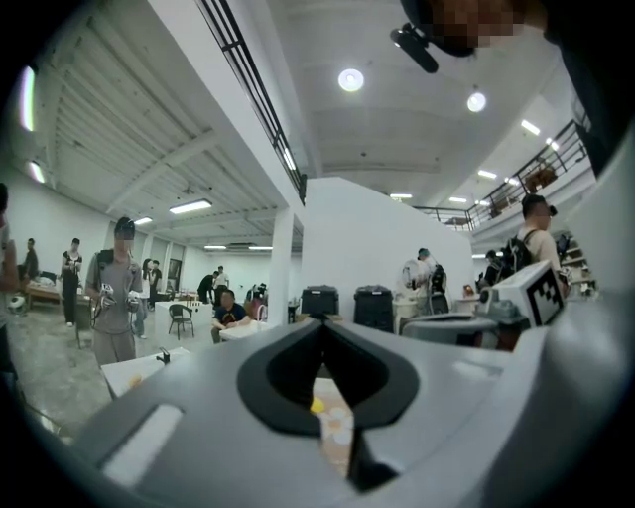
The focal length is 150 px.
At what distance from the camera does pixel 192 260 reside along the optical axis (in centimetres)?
473.4

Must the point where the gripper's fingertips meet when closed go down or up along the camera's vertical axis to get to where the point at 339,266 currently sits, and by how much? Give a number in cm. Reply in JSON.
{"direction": "down", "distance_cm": 34.2}

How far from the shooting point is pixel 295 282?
523.4 centimetres

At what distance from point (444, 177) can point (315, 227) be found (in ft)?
22.249

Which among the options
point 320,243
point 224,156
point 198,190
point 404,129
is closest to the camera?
point 224,156

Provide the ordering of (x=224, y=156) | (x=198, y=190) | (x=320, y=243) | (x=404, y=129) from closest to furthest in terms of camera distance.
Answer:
1. (x=224, y=156)
2. (x=198, y=190)
3. (x=320, y=243)
4. (x=404, y=129)

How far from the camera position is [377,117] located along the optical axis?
3.538 m

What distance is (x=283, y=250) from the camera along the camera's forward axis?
2.250 metres

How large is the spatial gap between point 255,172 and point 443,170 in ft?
24.362

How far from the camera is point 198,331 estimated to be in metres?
2.672

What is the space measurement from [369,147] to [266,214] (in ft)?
15.046

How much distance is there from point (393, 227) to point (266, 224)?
311.8 centimetres

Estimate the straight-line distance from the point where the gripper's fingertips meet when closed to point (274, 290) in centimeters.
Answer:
217.1

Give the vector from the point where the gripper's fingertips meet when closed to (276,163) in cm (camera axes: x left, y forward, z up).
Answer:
(57.0, 170.9, 117.7)

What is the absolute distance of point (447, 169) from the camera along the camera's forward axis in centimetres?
477.4

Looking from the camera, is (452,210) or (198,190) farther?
(452,210)

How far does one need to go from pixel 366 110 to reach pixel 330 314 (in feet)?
17.468

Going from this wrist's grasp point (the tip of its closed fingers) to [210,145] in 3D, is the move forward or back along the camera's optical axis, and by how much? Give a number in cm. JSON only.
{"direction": "forward", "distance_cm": 102.0}

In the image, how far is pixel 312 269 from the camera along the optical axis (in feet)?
9.763

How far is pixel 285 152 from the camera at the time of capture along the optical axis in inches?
100.86

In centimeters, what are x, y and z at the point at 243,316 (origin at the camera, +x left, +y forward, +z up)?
(111.4, 197.8, -104.3)

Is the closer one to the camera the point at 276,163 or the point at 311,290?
the point at 276,163

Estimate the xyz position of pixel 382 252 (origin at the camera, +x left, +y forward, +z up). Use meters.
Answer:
(-1.314, 2.897, -0.123)

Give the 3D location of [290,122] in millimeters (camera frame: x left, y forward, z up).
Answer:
(720, 3169, 3213)

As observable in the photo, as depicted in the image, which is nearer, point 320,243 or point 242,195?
point 242,195

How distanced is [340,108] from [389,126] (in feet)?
5.500

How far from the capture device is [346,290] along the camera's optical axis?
9.106 feet
